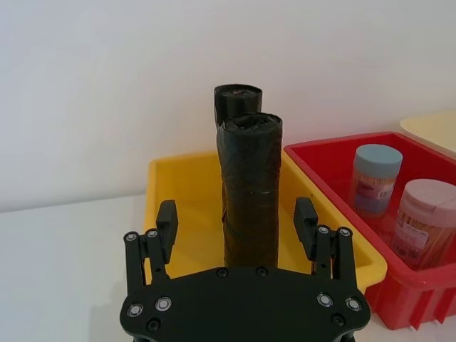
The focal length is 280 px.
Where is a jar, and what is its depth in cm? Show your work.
Location: (377, 163)
Edges: (363, 216), (381, 144)
Size in the image = √((381 − 363)² + (216 − 144)²) = 74 px
True size ≈ 8.8 cm
Distance from the camera = focal length × true size / size in the image = 280 × 8.8 / 74 = 33.3 cm
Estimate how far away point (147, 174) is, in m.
0.417
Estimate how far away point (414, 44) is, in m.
0.411
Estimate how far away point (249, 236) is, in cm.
22.3
